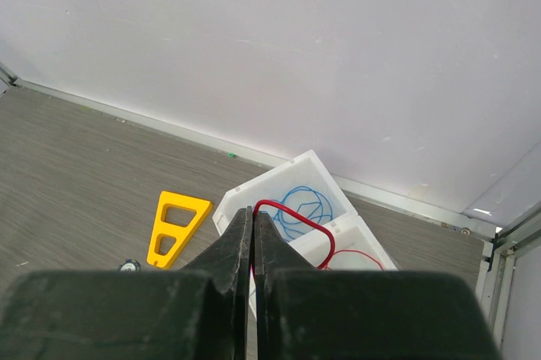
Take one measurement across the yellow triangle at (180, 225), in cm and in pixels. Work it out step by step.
Actual size ≈ 11.3 cm
Edge pixels: (171, 264), (187, 197)
Size in pixels = √((187 - 171)² + (264 - 197)²) = 69 px
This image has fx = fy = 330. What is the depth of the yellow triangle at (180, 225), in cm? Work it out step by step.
Distance from the camera = focal length × actual size / size in pixels = 330 × 11.3 / 69 = 54.0 cm
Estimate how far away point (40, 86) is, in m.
0.83
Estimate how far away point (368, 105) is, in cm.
38.1
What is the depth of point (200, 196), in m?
0.57
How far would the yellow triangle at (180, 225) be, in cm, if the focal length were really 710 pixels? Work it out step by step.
Distance from the camera = focal length × actual size / size in pixels = 710 × 11.3 / 69 = 116.3 cm
